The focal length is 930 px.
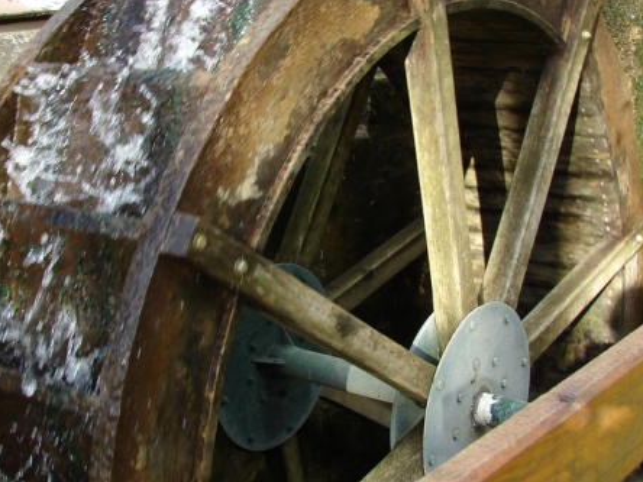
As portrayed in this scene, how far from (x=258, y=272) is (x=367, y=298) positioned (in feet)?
5.90

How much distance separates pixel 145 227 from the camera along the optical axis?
1.96m

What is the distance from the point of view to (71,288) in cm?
215

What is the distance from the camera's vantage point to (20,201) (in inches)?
89.7

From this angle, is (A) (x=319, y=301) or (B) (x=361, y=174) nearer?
(A) (x=319, y=301)

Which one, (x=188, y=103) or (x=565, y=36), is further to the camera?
(x=565, y=36)

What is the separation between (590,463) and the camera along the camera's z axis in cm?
123

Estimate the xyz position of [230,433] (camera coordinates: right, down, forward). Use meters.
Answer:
(-0.29, 0.61, 2.92)

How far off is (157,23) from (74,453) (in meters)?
1.14

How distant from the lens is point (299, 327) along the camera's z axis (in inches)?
82.7

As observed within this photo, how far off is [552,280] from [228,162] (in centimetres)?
197

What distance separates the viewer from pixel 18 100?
95.6 inches

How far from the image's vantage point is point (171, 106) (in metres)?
2.16

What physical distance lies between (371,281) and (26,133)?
148 cm

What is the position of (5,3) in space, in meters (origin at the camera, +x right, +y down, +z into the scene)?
(-1.33, -1.00, 3.81)

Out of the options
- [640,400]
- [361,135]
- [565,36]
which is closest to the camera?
[640,400]

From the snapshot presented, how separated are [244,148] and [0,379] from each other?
2.69ft

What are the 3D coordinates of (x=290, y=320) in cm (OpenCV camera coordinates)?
(-7, 18, 208)

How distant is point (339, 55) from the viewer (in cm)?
221

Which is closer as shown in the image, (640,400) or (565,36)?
(640,400)

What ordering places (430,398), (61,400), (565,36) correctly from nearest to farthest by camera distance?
(61,400), (430,398), (565,36)

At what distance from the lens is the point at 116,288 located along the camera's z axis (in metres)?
2.07

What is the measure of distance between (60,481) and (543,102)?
72.9 inches
